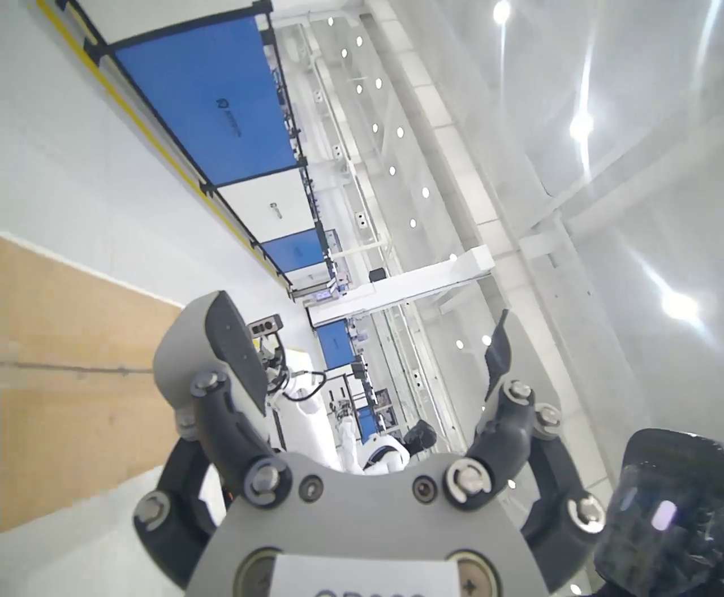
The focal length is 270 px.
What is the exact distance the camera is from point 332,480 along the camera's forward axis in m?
0.060

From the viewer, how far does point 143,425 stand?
315 millimetres

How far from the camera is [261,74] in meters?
1.997

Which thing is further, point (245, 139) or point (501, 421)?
point (245, 139)

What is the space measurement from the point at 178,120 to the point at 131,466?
2.762 metres

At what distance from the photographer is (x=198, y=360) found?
0.268 feet

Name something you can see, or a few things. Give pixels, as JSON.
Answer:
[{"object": "box", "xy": [67, 367]}]

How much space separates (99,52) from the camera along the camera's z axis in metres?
1.479

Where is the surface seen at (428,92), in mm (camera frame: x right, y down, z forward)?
(1257, -4414, 5634)

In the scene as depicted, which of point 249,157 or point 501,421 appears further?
point 249,157

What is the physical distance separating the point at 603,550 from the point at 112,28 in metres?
2.904

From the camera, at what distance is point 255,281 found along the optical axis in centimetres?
386.1

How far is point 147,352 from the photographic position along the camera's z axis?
0.351 metres

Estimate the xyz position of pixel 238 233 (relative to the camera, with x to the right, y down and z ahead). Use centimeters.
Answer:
(-178.5, -89.3, 365.8)

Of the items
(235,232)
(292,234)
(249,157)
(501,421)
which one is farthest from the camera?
(292,234)

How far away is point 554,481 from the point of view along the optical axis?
69 mm

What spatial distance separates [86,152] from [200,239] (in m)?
1.190

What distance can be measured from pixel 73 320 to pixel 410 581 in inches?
14.88
